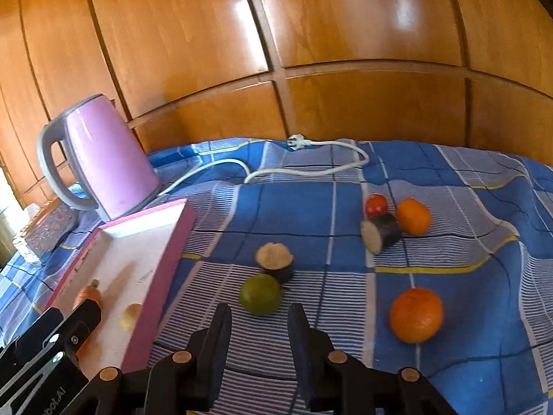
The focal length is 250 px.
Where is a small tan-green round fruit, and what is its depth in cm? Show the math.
Pixel: (260, 294)
Edge pixels: (240, 294), (281, 294)
Size in pixels = 281 - 240 = 41 px
Physical size ≈ 3.2 cm
Distance from the camera = focal length × physical size / size in pixels = 250 × 3.2 / 41 = 19.5 cm
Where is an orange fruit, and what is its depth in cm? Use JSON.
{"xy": [416, 316], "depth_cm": 13.0}
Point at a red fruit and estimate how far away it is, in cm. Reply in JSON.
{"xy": [376, 204], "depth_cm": 24.0}
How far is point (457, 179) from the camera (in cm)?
26.4
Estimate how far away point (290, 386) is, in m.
0.14
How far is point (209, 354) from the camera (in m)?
0.08
